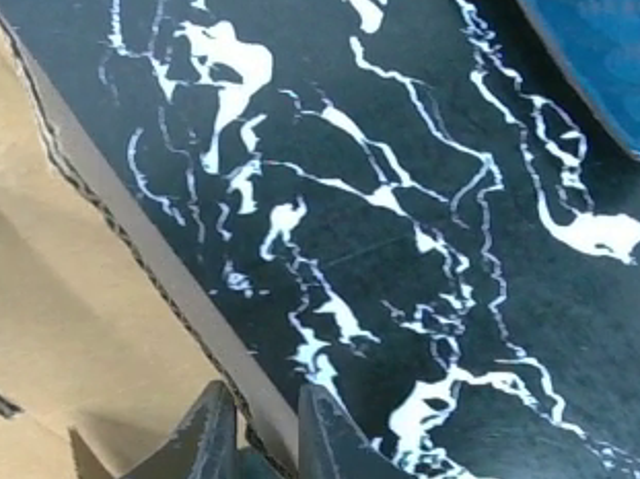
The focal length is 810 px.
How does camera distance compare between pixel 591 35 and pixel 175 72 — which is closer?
pixel 591 35

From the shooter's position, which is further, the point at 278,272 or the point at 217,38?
the point at 217,38

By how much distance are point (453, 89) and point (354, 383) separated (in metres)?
0.104

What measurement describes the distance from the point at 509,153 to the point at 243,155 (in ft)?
0.293

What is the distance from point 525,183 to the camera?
0.877 ft

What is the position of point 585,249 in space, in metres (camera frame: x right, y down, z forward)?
(0.084, 0.004, 0.260)

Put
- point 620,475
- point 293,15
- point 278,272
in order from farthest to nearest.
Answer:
1. point 293,15
2. point 278,272
3. point 620,475

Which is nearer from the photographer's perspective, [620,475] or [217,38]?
[620,475]

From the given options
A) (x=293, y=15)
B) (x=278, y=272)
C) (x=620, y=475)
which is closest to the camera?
(x=620, y=475)

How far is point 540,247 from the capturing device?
26.2 cm

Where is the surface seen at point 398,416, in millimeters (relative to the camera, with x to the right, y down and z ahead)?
(25, 57, 256)

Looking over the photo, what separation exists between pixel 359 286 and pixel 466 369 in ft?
0.142

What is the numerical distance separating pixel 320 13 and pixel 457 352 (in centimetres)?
12.8

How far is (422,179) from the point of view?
0.894ft

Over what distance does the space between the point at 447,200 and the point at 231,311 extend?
0.264 feet

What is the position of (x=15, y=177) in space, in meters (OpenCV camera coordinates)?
(-0.056, -0.011, 0.145)

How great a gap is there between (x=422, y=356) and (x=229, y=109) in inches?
4.31

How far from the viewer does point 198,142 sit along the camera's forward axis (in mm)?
286

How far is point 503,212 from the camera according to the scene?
0.266 meters

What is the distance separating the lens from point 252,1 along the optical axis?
296mm

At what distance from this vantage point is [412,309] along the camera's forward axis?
0.862 ft

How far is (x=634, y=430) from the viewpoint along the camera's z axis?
0.245 meters

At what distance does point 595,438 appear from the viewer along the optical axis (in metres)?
0.246
